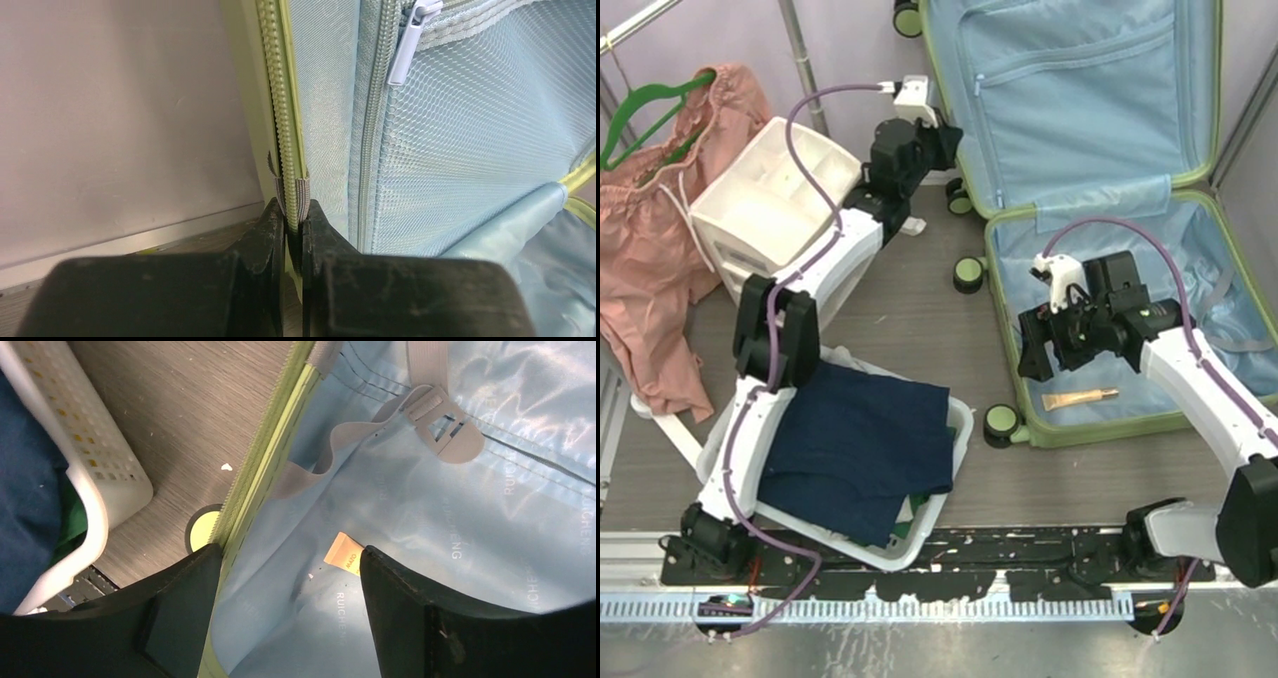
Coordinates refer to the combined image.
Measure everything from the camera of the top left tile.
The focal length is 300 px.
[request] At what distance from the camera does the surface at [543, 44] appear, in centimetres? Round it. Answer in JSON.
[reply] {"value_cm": 20}
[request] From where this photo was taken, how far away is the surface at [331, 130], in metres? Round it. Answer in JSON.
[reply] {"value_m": 0.14}
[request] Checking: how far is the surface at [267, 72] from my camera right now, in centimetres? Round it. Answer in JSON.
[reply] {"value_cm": 10}
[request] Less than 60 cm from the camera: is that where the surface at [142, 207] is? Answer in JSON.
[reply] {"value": true}
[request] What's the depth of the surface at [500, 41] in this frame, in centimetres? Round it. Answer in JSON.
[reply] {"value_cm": 17}
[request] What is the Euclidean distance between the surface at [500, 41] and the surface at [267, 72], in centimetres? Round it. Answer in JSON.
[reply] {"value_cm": 15}
